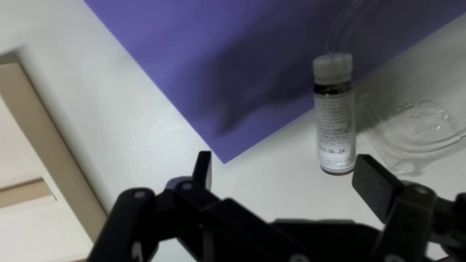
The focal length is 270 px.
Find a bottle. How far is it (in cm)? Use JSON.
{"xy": [335, 119], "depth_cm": 16.6}
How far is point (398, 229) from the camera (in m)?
0.08
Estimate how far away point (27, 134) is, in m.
0.17
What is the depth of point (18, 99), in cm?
17.3
